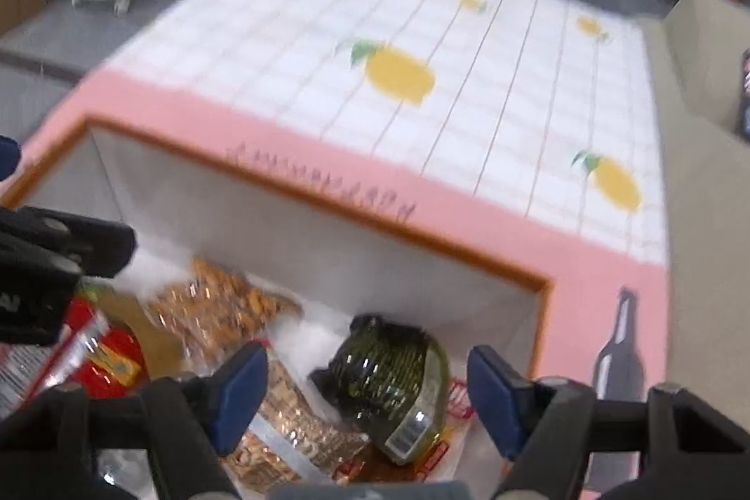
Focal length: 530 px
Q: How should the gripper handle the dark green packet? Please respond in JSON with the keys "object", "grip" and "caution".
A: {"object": "dark green packet", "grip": "gentle pinch from above", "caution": "avoid squeezing hard, as the contents may be crushed"}
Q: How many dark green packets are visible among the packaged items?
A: One.
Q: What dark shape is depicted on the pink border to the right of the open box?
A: A bottle.
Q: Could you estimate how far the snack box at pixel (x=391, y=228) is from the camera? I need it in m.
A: 0.259
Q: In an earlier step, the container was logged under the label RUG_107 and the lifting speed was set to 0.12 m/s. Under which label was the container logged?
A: RUG_107
